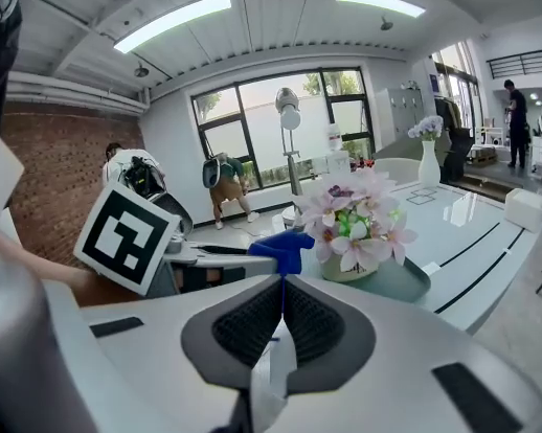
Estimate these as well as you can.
The 3D distance between point (258, 96) and point (251, 309) comes to 3.30 m.
Point (251, 309) lies at roughly 0.08 m from the camera.
Point (296, 58) has a depth from the camera of 1.93 m.
Between point (193, 89) and point (262, 320), the distance is 3.44 m.
From the look of it, point (233, 72) is 2.08 m from the camera.
Along the camera's viewing axis, point (155, 155) is 2.66 m out.
The distance from the camera to point (193, 89) is 2.20 m.
